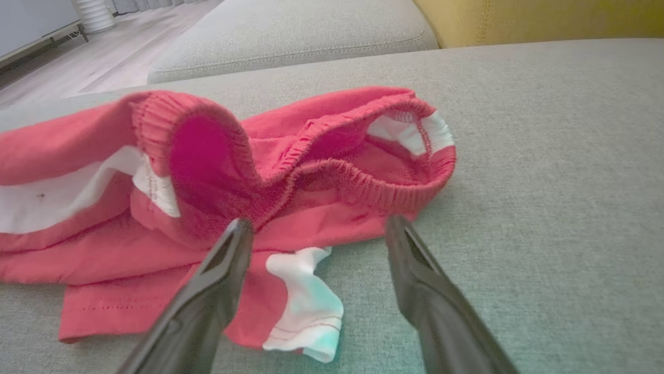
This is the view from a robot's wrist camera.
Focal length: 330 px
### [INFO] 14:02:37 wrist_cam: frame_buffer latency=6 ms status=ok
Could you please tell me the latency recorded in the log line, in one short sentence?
The recorded latency is 6 ms.

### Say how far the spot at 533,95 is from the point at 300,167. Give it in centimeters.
20.2 centimetres

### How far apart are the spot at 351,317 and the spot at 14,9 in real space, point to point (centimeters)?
308.5 centimetres

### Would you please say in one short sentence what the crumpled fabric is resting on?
The crumpled fabric is resting on a grey upholstered surface.

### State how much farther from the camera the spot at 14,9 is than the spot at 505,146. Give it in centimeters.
181.9 centimetres

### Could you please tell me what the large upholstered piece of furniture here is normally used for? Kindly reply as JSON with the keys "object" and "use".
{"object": "sofa", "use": "sitting or lounging on"}

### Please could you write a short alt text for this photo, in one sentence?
Two dark gripper fingers reach towards crumpled red and white clothing on a grey cushioned surface.

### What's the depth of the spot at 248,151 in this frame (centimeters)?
14.7 centimetres

